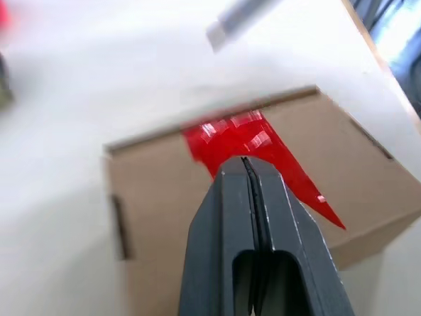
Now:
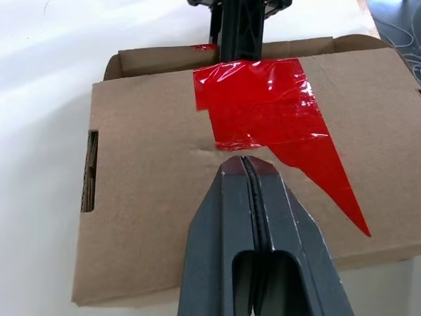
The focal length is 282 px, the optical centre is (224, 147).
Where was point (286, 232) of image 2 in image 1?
on the gripper
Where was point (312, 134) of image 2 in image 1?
moved
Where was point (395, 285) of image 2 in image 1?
out of view
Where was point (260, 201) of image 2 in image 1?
on the gripper
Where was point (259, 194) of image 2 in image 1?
on the gripper
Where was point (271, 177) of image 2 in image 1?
on the gripper
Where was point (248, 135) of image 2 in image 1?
out of view
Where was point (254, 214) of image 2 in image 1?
on the gripper
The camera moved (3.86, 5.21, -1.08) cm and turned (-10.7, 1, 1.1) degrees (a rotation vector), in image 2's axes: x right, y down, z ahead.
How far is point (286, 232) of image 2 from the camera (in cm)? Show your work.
In image 1: it moves with the camera, so can't triangulate
Depth by eye ~ 6.0 cm
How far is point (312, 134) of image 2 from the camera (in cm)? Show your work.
In image 1: it moved, so can't triangulate
Depth by eye ~ 11.4 cm
